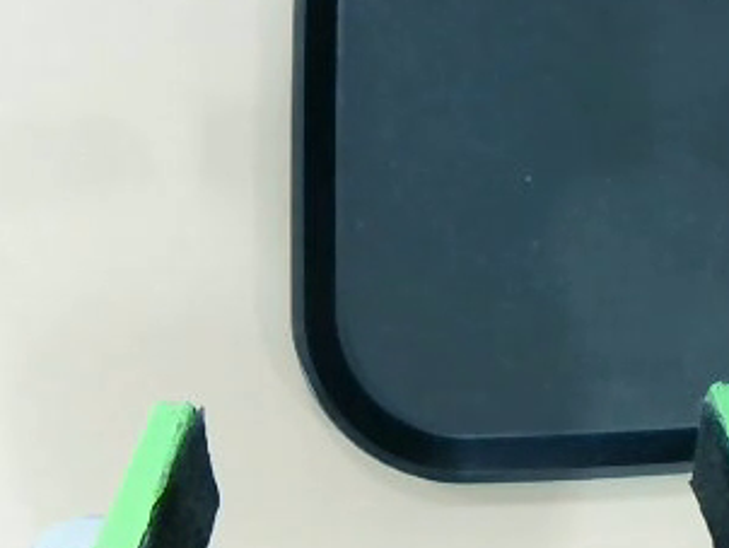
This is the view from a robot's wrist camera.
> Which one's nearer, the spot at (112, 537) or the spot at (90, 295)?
The spot at (112, 537)
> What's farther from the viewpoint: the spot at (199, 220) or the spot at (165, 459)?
The spot at (199, 220)
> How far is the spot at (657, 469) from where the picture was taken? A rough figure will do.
29 cm
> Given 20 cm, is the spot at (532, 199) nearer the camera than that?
No
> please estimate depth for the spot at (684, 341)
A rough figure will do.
30 cm
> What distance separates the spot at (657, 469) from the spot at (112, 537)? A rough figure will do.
23 cm
